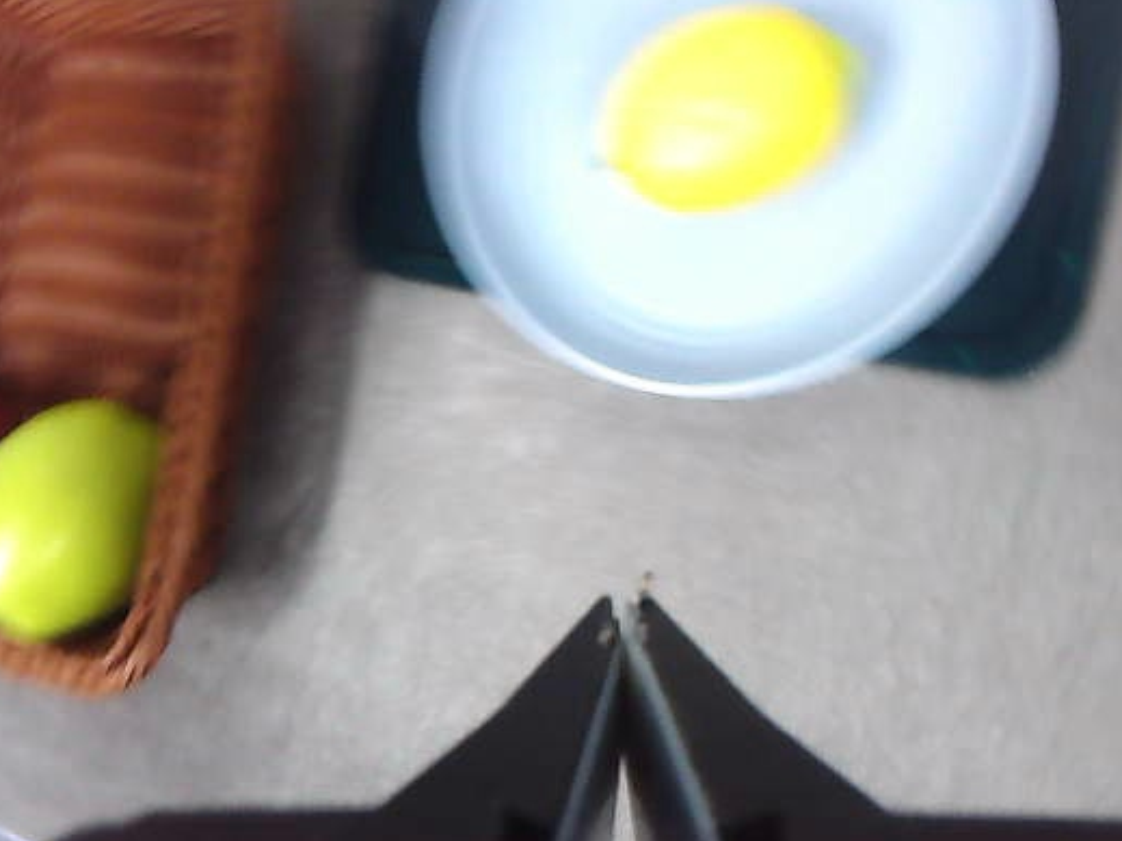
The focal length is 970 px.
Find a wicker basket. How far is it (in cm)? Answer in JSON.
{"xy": [104, 85], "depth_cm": 41.4}
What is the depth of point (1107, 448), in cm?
30.1
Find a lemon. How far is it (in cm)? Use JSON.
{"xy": [733, 100], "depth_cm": 28.1}
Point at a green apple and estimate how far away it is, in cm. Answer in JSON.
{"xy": [48, 522], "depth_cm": 32.1}
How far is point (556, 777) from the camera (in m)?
0.084
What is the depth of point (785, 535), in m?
0.329
